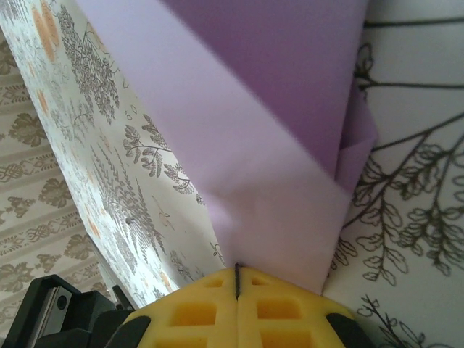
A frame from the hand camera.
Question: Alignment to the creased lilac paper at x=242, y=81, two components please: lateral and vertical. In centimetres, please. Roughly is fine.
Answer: 0 to the right and 6 up

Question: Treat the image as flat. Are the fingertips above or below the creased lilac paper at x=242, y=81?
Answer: below

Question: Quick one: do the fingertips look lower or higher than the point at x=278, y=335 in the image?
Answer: higher

